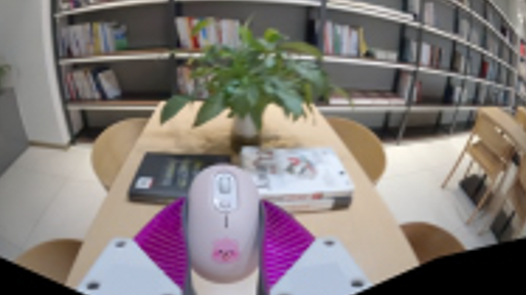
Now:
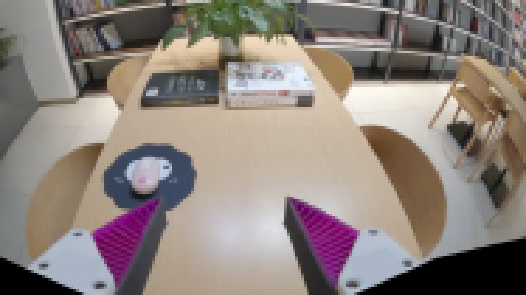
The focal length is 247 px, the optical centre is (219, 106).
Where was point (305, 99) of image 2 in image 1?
[341, 201]
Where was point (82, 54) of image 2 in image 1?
[78, 99]
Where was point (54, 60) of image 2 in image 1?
[48, 101]
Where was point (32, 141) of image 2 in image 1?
[18, 183]
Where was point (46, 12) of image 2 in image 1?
[42, 47]
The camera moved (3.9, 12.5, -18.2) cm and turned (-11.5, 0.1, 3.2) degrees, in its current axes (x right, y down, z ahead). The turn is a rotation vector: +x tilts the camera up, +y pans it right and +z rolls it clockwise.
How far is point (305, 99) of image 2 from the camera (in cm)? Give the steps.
Same point in image 1: (341, 201)
Lens distortion: too large to triangulate
Depth by eye ≈ 71.3 cm
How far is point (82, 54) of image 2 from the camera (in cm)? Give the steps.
Same point in image 1: (78, 99)
Lens distortion: too large to triangulate
Depth by eye ≈ 219.6 cm
